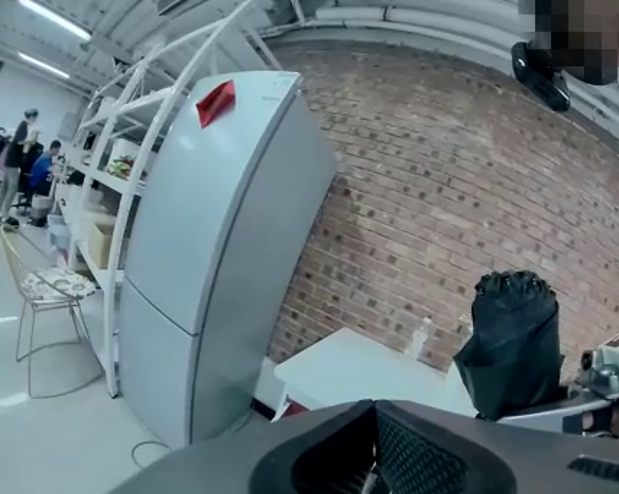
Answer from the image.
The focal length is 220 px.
Estimate how far from the lens the umbrella at x=512, y=343 is. Answer in metres. 0.12
From where the camera is, is the spot at pixel x=316, y=325 the more distant one compared to the spot at pixel x=284, y=142? (yes/no) Yes
Camera-to-spot at pixel x=240, y=358 range in metres? 0.92
